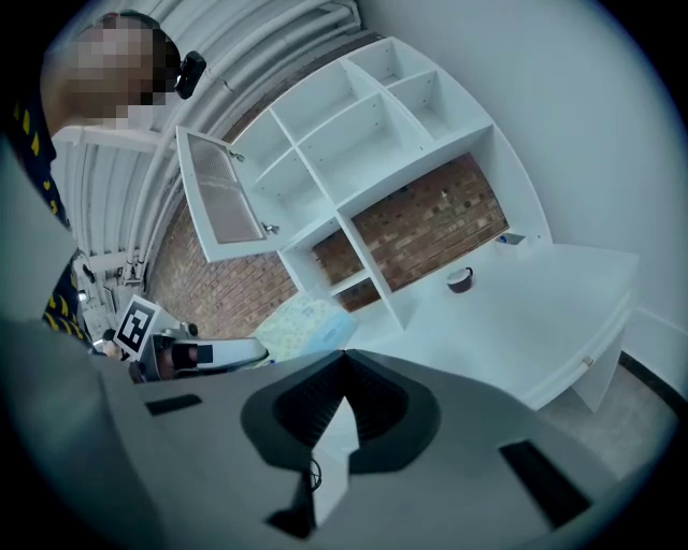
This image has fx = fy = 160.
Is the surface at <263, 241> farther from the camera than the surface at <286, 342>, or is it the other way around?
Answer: surface at <263, 241>
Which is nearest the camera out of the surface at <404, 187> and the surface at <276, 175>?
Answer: surface at <276, 175>
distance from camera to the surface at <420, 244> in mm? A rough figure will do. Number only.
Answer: 785
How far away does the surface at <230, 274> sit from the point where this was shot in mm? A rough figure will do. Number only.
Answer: 1147
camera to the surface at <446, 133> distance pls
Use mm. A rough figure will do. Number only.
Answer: 570
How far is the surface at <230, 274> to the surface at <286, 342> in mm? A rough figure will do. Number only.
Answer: 1306
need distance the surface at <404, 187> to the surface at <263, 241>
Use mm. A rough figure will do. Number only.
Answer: 714
